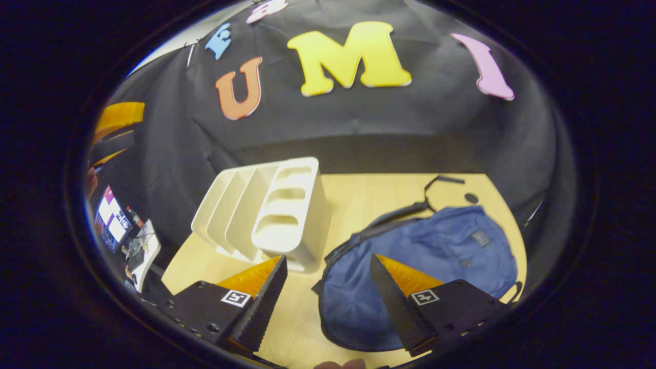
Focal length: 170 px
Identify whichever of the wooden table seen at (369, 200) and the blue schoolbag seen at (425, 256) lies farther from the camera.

The wooden table.

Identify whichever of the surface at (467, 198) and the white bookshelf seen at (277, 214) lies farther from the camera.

The surface at (467, 198).

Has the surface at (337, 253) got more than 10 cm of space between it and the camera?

Yes.

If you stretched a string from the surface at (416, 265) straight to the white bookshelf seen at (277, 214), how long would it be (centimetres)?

29 cm.

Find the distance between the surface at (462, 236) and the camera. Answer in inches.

11 in.

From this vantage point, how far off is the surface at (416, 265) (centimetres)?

26 cm.

